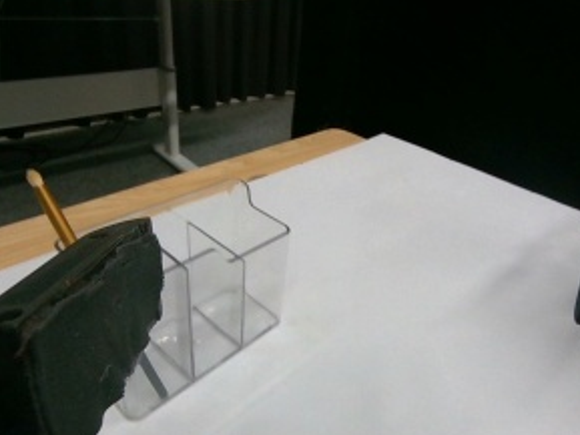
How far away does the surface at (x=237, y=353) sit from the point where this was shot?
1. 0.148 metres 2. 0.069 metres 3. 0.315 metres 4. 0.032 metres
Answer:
3.
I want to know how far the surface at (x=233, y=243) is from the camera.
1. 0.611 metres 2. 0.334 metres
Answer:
2.
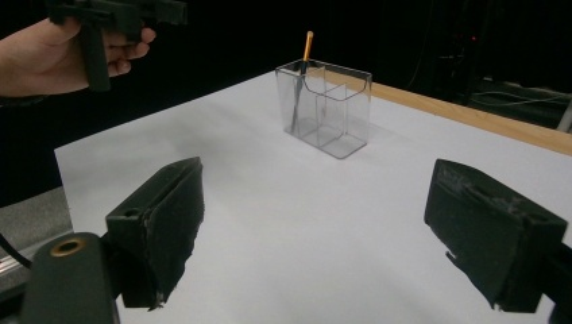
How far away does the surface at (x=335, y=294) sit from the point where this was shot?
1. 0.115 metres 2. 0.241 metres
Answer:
2.
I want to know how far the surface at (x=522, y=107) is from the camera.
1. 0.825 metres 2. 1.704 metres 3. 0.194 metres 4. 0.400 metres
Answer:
2.
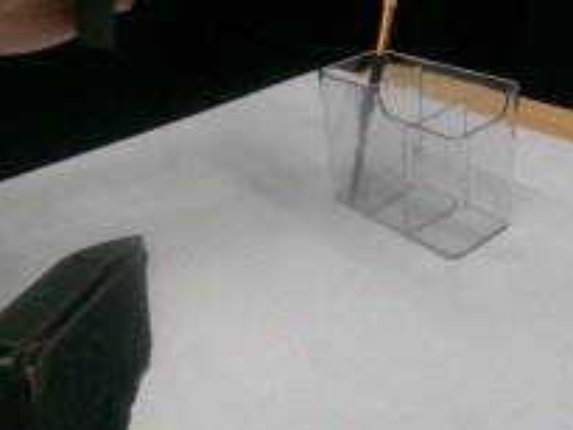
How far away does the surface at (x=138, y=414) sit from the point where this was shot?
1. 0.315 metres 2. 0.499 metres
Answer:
1.
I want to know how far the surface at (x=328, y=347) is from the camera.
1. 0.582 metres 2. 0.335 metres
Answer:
2.
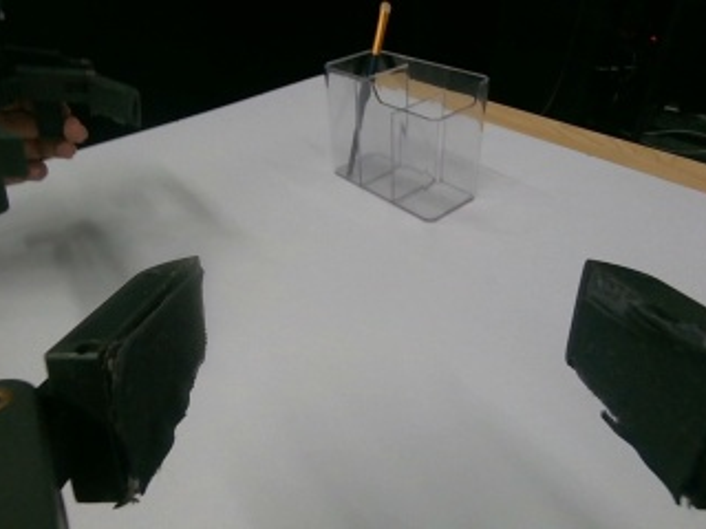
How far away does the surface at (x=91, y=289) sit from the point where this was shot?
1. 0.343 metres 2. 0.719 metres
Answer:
1.
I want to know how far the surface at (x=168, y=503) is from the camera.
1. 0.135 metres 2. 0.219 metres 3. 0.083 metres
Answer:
2.
